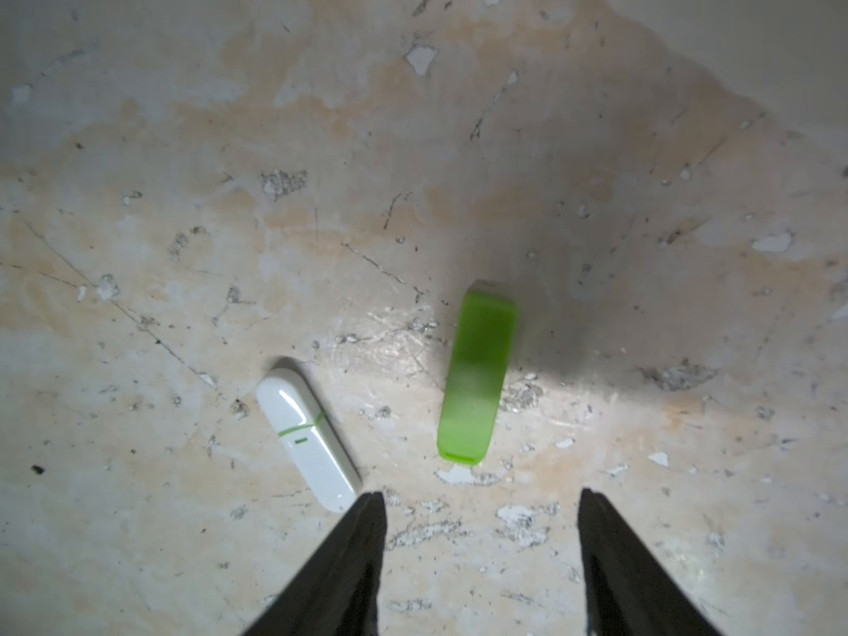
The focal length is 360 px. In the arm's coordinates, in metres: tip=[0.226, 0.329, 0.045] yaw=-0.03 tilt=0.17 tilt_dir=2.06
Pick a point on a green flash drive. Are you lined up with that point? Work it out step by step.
Green flash drive: at (474, 375)
Spot straight below the gripper: (476, 446)
Gap right in the image ~ -0.001 m
Gap up in the image ~ 0.026 m
Image right, in the arm's axes = (cos(yaw), sin(yaw)) = (cos(-0.03), sin(-0.03)) = (1.000, -0.030)
Image up, in the arm's axes = (-sin(yaw), cos(yaw)) = (0.030, 1.000)
Move = gap right * image right + gap up * image up = -0.001 * (1.000, -0.030) + 0.026 * (0.030, 1.000) = (0.000, 0.026) m
New position = tip + move = (0.226, 0.329) + (0.000, 0.026) = (0.226, 0.355) m
Length of the move = sqrt(0.000**2 + 0.026**2) = 0.026 m
Lined up (within 0.02 m)? 0.026 >= 0.02, so no
